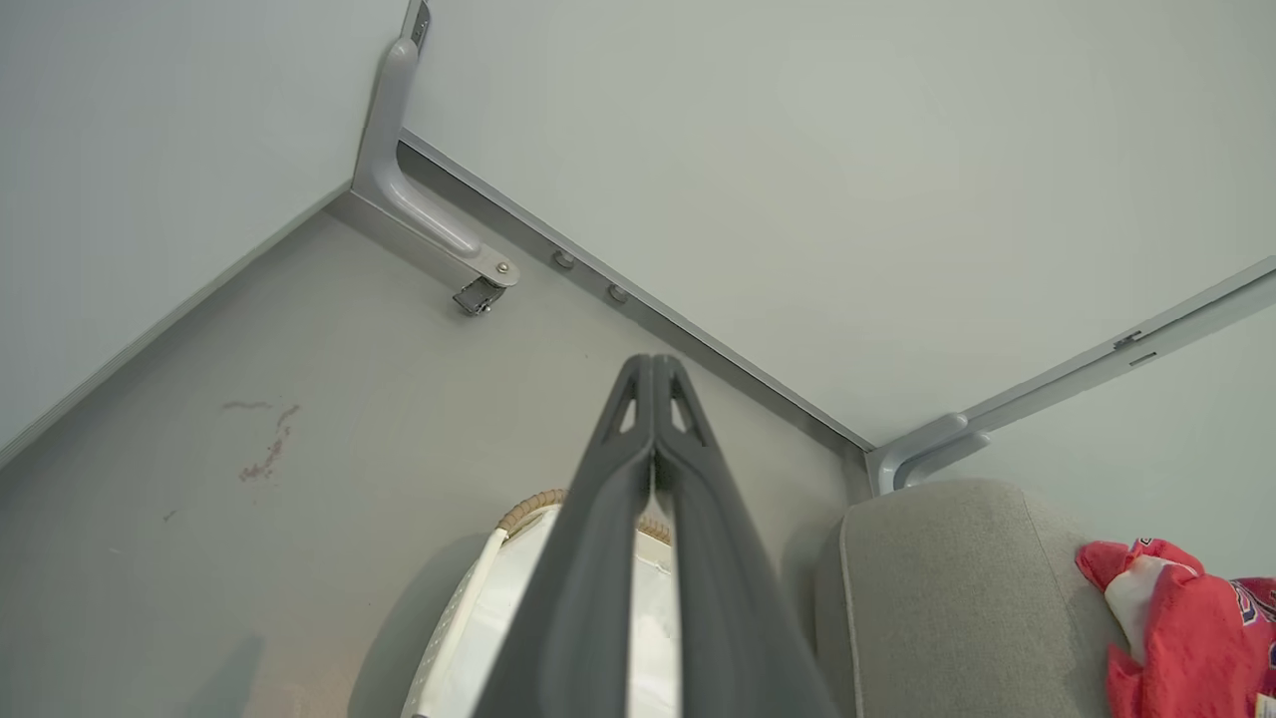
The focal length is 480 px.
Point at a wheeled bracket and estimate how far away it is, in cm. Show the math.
Pixel: (941, 442)
Endpoints: (869, 479), (968, 431)
Size in the image = sqrt((968 - 869)**2 + (479 - 431)**2) = 110 px
Real size ~ 18.5 cm
Depth = focal length * real size / size in the image = 480 * 18.5 / 110 = 80.7 cm
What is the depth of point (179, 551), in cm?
35.3
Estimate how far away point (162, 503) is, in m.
0.362
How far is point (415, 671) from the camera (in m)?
0.397
